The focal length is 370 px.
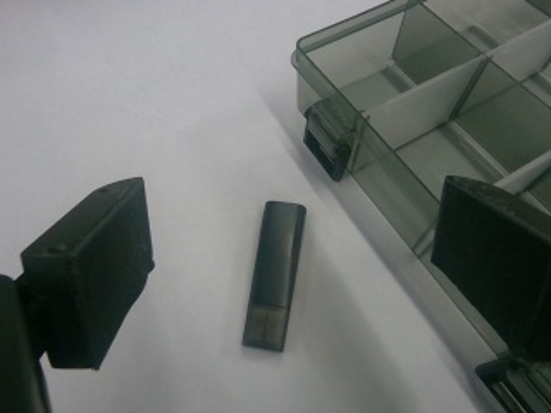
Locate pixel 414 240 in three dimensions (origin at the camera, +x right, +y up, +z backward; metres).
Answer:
(0.056, -0.013, -0.151)

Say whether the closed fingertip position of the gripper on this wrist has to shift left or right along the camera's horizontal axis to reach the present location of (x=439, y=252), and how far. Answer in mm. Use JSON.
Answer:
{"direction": "right", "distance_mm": 39}

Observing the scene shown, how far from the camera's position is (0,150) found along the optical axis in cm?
19.0

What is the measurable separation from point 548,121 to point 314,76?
9.2 cm

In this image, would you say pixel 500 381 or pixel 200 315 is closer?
pixel 500 381

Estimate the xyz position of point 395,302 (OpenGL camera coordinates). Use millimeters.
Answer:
(48, -38, -151)

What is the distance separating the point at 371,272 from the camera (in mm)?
157

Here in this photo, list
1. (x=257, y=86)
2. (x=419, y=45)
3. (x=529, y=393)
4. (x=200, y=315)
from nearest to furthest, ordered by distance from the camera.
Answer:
(x=529, y=393) < (x=200, y=315) < (x=419, y=45) < (x=257, y=86)

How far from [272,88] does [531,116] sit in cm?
12.0

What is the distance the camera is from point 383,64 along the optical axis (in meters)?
0.20

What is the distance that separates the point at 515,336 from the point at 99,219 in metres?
0.09

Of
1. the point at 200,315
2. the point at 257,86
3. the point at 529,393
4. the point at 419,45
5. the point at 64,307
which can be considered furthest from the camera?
the point at 257,86

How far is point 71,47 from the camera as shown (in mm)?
225

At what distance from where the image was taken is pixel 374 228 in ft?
0.54

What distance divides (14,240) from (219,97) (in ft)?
0.40

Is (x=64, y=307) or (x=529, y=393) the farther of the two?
(x=529, y=393)

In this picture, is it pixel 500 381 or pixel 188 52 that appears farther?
pixel 188 52

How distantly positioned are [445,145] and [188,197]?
4.98 inches

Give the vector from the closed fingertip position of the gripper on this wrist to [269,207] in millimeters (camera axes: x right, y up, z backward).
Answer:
(-9, 8, -49)

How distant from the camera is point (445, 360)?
0.14 meters

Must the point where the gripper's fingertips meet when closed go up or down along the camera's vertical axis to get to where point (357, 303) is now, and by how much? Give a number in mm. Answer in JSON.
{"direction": "down", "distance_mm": 31}

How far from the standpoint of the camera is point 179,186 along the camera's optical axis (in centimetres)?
17.7

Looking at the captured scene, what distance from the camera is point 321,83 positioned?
0.15 metres

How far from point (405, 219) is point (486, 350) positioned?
0.06m

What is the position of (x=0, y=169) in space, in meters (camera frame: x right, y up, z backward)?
(-0.140, 0.019, -0.185)

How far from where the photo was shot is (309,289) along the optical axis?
0.15 metres

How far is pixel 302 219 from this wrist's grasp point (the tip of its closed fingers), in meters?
0.05
